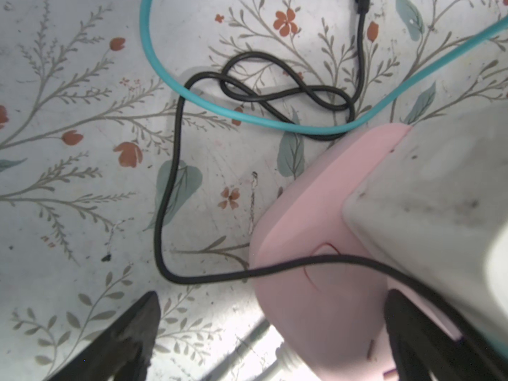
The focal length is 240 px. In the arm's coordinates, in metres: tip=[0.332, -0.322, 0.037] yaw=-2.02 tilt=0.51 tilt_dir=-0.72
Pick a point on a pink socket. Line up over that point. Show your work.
Pink socket: at (317, 268)
Where the gripper would land: (268, 306)
Gap right in the image ≈ 0.018 m
Gap up in the image ≈ 0.014 m
Image right, in the arm's axes = (cos(yaw), sin(yaw)) = (cos(-2.02), sin(-2.02)) = (-0.434, -0.901)
Image up, in the arm's axes = (-sin(yaw), cos(yaw)) = (0.901, -0.434)
Move = gap right × image right + gap up × image up = 0.018 × (-0.434, -0.901) + 0.014 × (0.901, -0.434) = (0.005, -0.022) m
Target = tip + move = (0.332, -0.322) + (0.005, -0.022) = (0.337, -0.344) m
Length of the move = √(0.005² + (-0.022)²) = 0.023 m
Lined up to begin with (within 0.02 m)? 0.023 ≥ 0.02, so no
